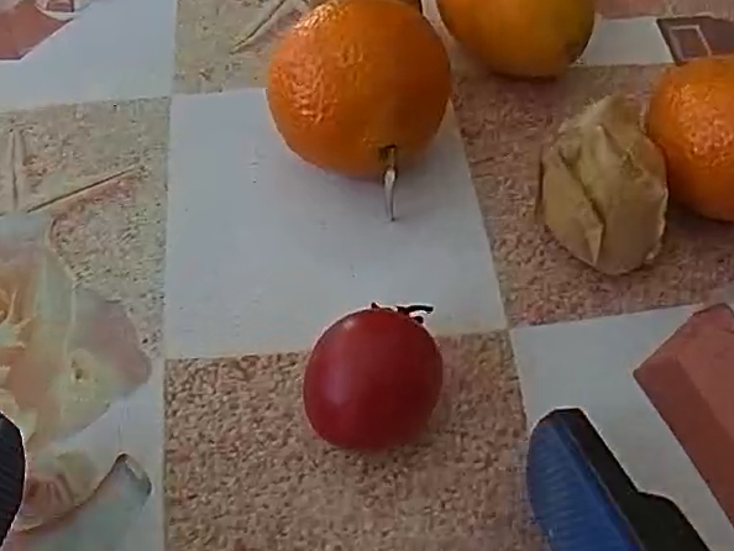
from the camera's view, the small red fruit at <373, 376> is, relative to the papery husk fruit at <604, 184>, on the left.
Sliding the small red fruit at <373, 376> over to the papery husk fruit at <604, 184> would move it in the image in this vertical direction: up.
